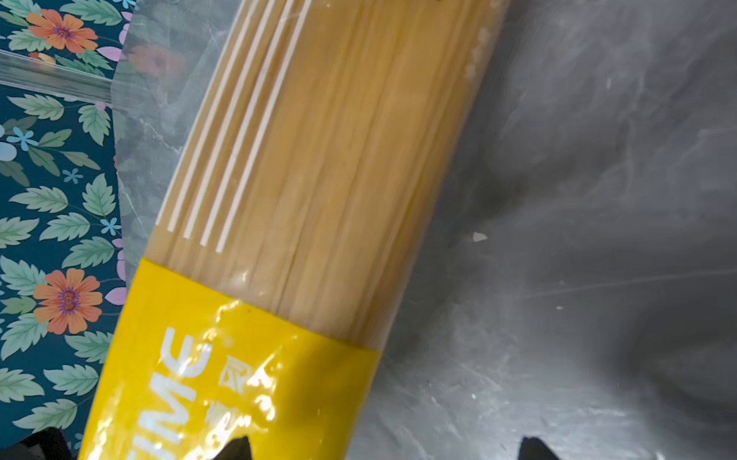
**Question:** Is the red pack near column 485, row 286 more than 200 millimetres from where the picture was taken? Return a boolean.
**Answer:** This image doesn't seem to have a red pack in it.

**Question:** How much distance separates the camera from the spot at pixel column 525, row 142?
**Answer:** 131 millimetres or so.

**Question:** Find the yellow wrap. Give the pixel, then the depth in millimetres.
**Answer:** column 283, row 400, 107 millimetres

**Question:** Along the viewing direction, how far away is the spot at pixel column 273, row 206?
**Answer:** Close to 122 millimetres.

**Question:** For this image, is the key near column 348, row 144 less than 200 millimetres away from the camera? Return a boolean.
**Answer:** There isn't a key in this view.

